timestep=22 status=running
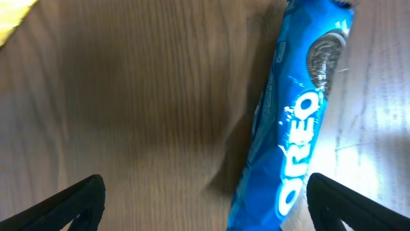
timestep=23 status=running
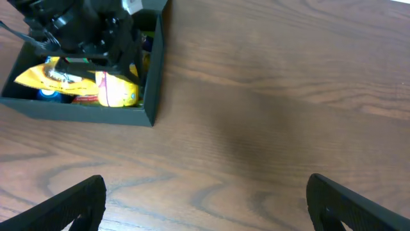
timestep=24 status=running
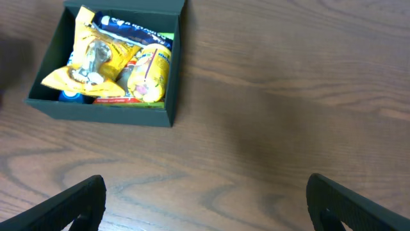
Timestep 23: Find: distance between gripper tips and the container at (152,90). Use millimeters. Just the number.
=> 263
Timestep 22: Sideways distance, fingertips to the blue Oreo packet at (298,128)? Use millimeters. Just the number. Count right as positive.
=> 61
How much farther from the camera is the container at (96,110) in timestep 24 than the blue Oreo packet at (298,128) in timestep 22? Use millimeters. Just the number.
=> 181
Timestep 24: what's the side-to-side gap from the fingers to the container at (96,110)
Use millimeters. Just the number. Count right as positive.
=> -164
